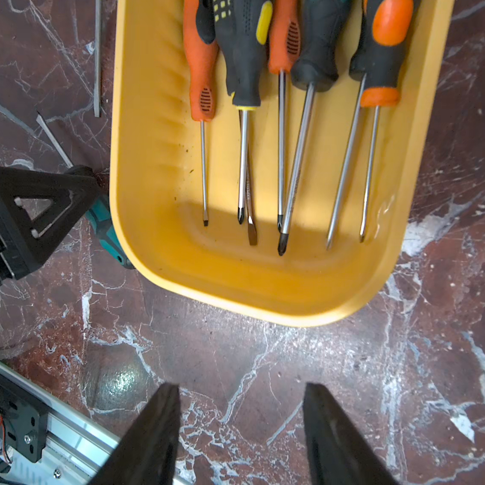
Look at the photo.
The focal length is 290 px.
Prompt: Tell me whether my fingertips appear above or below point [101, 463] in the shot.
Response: Above

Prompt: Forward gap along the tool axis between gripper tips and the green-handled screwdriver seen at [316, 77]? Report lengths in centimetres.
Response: 12.3 centimetres

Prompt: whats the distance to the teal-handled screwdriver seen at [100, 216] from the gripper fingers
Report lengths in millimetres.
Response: 213 millimetres

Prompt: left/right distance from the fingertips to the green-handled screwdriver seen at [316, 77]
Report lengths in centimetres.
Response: Right 4.3 centimetres

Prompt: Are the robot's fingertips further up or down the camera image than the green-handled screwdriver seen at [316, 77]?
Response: Down

